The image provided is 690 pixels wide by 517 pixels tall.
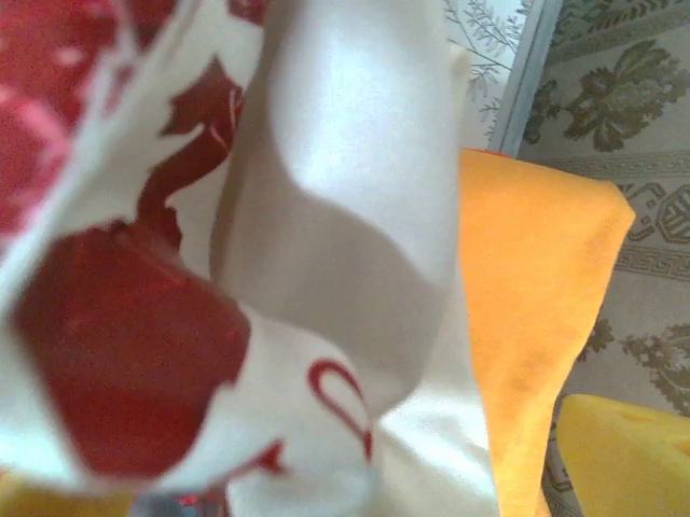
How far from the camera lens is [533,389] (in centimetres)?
18.0

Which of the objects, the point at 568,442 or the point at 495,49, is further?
the point at 495,49

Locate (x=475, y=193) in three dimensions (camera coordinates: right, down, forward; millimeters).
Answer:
(49, -25, 162)

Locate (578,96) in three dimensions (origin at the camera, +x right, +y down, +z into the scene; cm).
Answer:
(15.2, -10.7, 27.6)

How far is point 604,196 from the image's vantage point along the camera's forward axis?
18.0 cm

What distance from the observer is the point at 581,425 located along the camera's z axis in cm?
8.6

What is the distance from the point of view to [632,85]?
24.5cm

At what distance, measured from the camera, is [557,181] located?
0.576ft

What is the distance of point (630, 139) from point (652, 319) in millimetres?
105

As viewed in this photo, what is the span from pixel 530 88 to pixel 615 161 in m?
0.10

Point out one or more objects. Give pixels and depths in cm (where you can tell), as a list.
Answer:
- orange t-shirt (539,270): 16.9 cm
- printed t-shirt (325,194)
- metal frame post (525,75)

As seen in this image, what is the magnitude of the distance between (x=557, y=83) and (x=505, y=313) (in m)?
0.21

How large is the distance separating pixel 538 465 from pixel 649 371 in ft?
0.23

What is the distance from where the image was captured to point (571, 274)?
17.5cm

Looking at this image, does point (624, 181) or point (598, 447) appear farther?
point (624, 181)

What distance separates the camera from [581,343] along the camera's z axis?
182 mm

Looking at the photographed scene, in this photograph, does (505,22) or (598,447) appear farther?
(505,22)

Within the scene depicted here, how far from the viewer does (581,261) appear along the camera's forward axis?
17.6 centimetres
